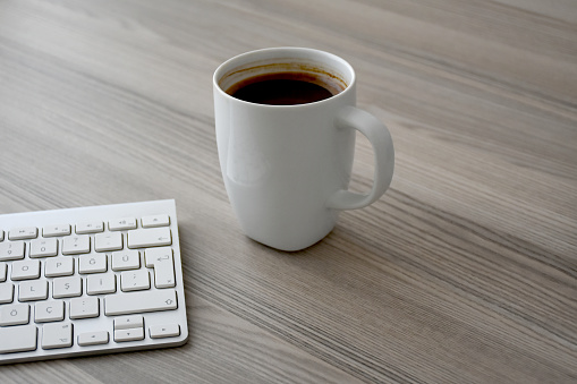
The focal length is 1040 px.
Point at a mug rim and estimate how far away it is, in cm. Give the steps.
Location: (287, 53)
Endpoints: (214, 73), (355, 74)
Span in the image = sqrt((355 - 214)^2 + (74 - 73)^2) = 141 px
Physical span: about 8.5 cm
Distance from the camera = focal length * physical span / span in the image = 1040 * 8.5 / 141 = 62.7 cm
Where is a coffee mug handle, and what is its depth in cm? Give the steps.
Location: (380, 155)
Endpoints: (363, 206), (370, 113)
Span in the image = sqrt((370 - 363)^2 + (206 - 113)^2) = 93 px
Physical span: about 5.4 cm
Distance from the camera = focal length * physical span / span in the image = 1040 * 5.4 / 93 = 60.4 cm
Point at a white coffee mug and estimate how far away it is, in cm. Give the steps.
Location: (295, 150)
Endpoints: (277, 48), (308, 245)
Span in the image = sqrt((308 - 277)^2 + (245 - 48)^2) = 199 px
Physical span: about 12.0 cm
Distance from the camera = focal length * physical span / span in the image = 1040 * 12.0 / 199 = 62.7 cm
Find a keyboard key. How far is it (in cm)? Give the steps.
Location: (141, 303)
Endpoints: (104, 306), (176, 298)
Span in the image = sqrt((176 - 104)^2 + (306 - 298)^2) = 72 px
Physical span: about 4.2 cm
Distance from the camera = focal length * physical span / span in the image = 1040 * 4.2 / 72 = 60.7 cm
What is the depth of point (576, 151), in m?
0.74
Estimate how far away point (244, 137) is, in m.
0.61
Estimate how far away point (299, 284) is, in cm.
63.2
